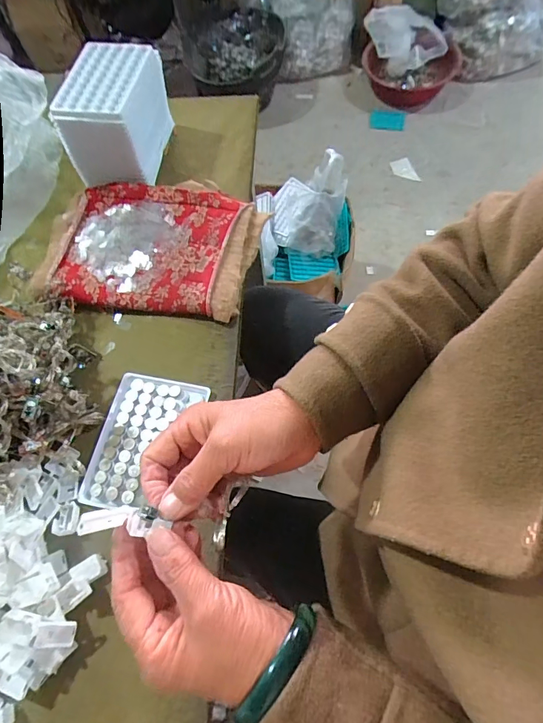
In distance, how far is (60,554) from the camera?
13.88 inches

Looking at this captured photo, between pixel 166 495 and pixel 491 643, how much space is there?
19.1 centimetres

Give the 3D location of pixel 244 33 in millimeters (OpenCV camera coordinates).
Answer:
(-104, -1264, 1560)

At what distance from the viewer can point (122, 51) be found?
472mm

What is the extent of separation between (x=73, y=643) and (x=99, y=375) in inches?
9.19

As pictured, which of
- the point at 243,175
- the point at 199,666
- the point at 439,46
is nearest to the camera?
the point at 199,666

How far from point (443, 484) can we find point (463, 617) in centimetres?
6.5

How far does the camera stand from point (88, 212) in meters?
0.488

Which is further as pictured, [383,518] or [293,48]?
[293,48]

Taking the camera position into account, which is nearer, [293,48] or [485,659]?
[485,659]

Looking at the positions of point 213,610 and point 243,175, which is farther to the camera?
point 243,175

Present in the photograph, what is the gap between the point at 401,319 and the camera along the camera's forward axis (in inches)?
11.11

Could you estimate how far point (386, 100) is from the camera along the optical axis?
61.92 inches

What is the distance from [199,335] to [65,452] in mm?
172

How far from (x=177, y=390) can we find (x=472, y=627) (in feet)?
0.973

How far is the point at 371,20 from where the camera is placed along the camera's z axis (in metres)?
1.461

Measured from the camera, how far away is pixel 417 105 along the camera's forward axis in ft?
5.164

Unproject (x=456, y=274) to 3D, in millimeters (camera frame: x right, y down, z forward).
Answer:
(137, -65, 300)

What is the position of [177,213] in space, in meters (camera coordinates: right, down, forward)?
(-0.110, -0.174, 0.477)

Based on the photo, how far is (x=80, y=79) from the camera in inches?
18.25

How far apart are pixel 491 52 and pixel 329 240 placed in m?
1.109

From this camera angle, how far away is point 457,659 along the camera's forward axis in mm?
197

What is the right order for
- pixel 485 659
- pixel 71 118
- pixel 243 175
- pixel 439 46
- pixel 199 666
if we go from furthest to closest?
pixel 439 46, pixel 243 175, pixel 71 118, pixel 199 666, pixel 485 659
